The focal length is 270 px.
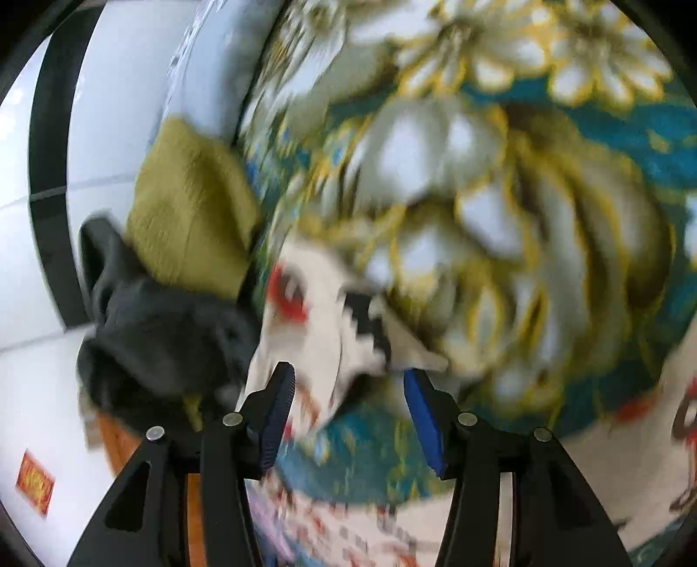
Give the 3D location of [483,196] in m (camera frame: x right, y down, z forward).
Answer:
(0.053, -0.041, 0.090)

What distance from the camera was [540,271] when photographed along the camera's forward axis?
8.0 centimetres

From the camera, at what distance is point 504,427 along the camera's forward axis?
10.0 centimetres

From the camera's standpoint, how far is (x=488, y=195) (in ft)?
0.291

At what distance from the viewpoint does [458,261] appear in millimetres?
105

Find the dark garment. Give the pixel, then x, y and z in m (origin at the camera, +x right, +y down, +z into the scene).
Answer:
[165, 326], at (-0.175, 0.026, 0.215)

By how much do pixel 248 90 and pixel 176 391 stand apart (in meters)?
0.307

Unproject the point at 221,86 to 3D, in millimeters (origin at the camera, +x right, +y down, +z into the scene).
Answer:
(-119, -201, 171)

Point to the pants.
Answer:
(330,314)

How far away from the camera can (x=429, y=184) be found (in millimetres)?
106

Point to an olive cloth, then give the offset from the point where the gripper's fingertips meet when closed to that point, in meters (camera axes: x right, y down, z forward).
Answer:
(191, 204), offset (-0.143, -0.123, 0.075)

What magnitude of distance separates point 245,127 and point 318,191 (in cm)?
15.0

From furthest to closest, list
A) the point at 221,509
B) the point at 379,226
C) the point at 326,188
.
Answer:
the point at 326,188 → the point at 379,226 → the point at 221,509

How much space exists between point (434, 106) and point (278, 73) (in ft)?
0.553

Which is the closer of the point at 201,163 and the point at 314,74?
the point at 314,74

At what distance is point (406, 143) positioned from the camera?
0.355 ft

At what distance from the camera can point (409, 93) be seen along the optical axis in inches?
3.93

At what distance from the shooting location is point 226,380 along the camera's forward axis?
263mm

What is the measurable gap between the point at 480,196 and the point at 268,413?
0.113 metres

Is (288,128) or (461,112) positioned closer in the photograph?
(461,112)
